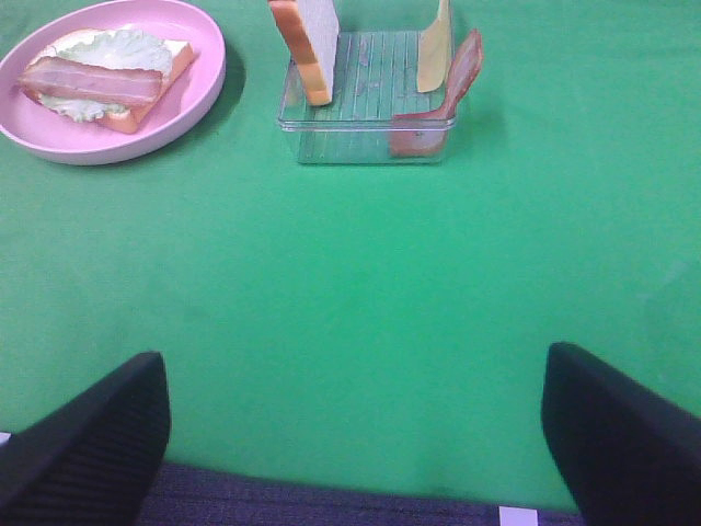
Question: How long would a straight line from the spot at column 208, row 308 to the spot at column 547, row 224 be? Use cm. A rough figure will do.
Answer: 24

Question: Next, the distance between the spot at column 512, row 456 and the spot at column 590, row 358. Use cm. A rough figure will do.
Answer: 22

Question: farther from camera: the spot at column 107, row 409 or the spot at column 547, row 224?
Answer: spot at column 547, row 224

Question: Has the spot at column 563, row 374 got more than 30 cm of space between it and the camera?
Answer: No

